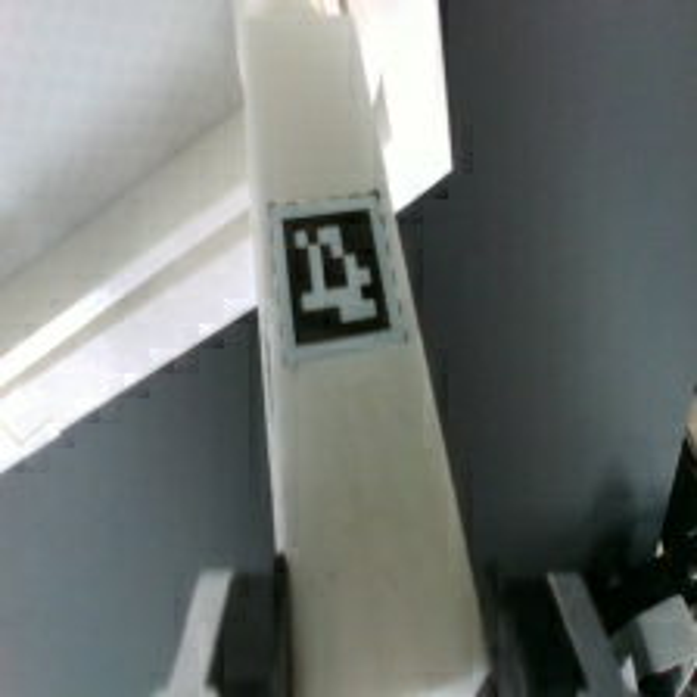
The point at [126, 269] appears at a camera distance of 0.184 m.
The distance between the camera and the point at [238, 150] comes out to 0.185 m.
Out of the point at [328, 561] and the point at [82, 188], closest to the camera is the point at [328, 561].
